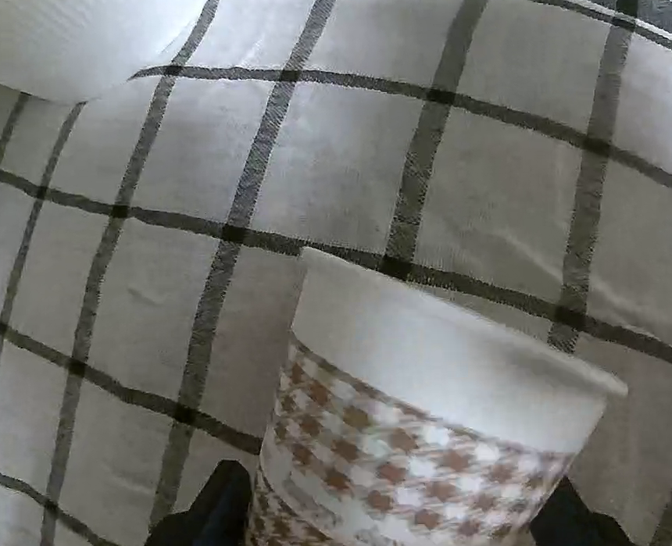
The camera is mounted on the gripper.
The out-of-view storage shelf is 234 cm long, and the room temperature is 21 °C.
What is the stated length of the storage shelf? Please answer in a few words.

234 cm long

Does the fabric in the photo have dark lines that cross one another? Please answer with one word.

Yes

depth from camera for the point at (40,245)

0.178 m

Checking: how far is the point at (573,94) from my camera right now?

0.138 m

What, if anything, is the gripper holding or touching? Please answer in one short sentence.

The gripper is holding a white cup with a brown checked pattern.

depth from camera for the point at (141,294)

0.158 m

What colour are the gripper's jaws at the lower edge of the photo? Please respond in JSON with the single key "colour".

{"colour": "black"}

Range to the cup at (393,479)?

0.071 m

